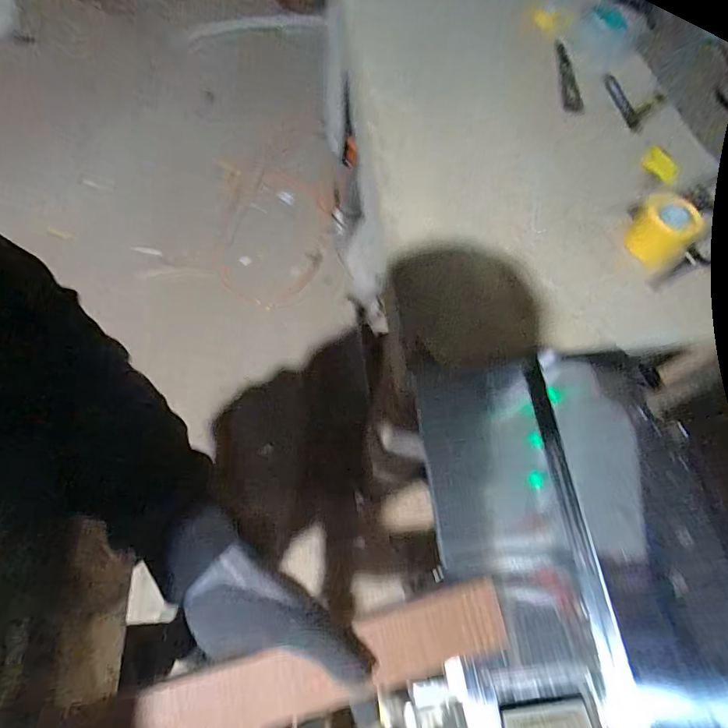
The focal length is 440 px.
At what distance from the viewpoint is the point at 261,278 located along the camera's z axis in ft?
5.804

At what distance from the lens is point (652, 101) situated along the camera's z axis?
0.701m

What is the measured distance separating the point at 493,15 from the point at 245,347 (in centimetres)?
128.9

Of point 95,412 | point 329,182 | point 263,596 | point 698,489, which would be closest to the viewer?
point 263,596

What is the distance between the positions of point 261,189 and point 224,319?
1.802ft

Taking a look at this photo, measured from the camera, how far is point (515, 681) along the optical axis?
36.9cm

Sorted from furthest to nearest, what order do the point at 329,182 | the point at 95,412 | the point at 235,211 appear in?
the point at 235,211 → the point at 329,182 → the point at 95,412

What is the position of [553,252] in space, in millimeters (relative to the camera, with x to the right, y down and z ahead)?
(249, -146, 580)

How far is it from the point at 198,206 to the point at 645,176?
1.700 meters

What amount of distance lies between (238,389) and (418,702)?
129.6 cm

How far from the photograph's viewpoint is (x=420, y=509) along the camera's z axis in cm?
129.5

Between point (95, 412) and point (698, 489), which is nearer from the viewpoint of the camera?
point (95, 412)

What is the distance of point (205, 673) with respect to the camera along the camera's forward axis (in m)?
0.311

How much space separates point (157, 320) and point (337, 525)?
1.018m

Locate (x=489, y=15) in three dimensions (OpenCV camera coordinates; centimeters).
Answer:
(19.6, -54.1, 68.7)

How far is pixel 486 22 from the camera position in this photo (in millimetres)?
700

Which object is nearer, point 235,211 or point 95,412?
point 95,412

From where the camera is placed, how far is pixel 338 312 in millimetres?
1567

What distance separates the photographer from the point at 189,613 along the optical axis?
1.058ft

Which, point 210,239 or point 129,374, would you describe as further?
point 210,239

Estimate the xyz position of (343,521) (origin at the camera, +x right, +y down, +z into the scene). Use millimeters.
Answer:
(-61, 466, 1304)

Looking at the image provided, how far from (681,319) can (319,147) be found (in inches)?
48.78

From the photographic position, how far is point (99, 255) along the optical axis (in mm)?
1623
